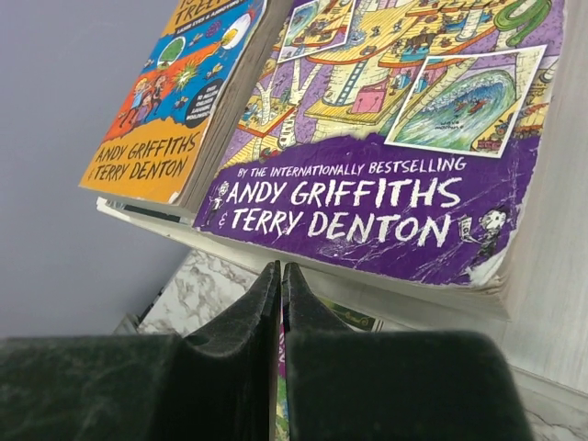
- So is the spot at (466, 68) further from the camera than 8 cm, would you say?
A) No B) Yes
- B
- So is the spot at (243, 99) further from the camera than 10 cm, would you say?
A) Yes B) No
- A
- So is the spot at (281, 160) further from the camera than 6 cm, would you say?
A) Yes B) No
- A
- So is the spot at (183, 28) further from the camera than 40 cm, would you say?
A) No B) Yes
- A
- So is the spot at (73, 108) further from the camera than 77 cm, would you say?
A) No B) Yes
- A
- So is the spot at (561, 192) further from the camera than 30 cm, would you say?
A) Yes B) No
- B
